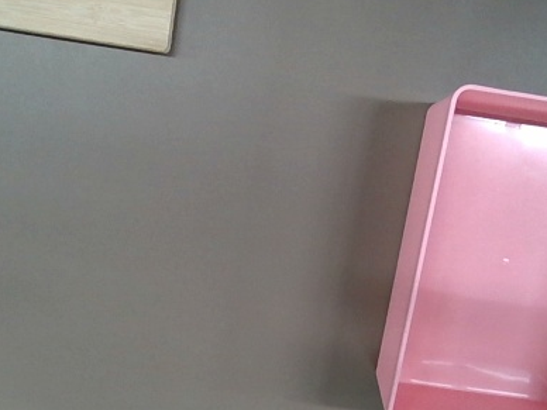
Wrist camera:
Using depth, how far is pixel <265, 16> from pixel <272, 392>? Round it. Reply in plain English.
That's roughly 39 cm.
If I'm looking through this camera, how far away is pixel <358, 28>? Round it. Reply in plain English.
I'd estimate 54 cm.
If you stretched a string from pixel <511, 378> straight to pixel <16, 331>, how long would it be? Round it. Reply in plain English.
About 54 cm, straight-line.
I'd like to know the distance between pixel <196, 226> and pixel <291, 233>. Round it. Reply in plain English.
That's roughly 10 cm.
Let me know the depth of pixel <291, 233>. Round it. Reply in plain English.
57 cm or so.
